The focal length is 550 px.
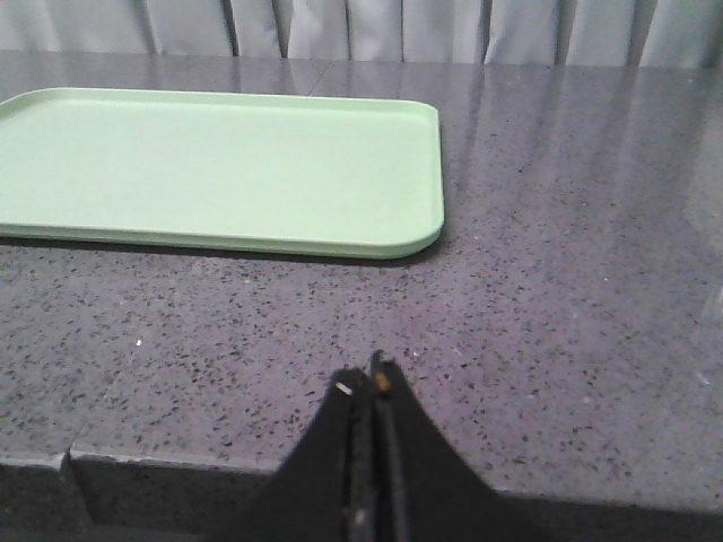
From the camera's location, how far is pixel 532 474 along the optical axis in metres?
0.177

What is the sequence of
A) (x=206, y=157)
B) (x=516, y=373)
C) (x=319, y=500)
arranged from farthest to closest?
(x=206, y=157) → (x=516, y=373) → (x=319, y=500)

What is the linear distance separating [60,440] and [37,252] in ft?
0.459

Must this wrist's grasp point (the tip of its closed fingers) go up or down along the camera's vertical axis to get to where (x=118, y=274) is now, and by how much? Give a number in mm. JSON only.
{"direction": "up", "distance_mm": 24}

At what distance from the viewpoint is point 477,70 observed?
0.660 metres

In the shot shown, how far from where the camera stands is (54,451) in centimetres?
18.4

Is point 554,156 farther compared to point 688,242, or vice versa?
point 554,156

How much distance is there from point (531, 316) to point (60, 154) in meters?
0.341

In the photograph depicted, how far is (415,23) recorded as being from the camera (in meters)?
0.683

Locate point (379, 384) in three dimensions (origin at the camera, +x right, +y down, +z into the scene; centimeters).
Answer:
(0.4, 2.3, 10.2)

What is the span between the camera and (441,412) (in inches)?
7.83

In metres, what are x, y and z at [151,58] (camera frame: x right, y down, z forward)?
(-0.259, -0.251, 0.706)

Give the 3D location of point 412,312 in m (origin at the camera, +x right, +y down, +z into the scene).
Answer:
(0.025, 0.024, 0.249)

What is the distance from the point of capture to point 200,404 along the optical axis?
0.661ft

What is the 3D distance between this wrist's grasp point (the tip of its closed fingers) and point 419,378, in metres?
0.100

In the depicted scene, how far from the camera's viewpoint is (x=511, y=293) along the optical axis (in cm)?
26.3

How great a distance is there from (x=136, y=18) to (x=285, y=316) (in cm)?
63.5

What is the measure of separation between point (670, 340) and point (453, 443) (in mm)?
112

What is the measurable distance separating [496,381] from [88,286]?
0.191 m

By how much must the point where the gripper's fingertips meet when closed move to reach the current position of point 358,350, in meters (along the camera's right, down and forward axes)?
(-0.003, 0.006, 0.111)

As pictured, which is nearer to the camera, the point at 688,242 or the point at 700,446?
the point at 700,446

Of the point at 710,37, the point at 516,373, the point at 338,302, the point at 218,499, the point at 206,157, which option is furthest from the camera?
the point at 710,37

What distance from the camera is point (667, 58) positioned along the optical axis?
0.672m

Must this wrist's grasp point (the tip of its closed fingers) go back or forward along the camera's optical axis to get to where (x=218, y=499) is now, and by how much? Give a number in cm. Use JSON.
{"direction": "forward", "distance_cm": 6.8}

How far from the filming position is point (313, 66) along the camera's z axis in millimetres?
680

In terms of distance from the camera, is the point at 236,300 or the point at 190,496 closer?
the point at 190,496

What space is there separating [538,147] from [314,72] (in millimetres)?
311
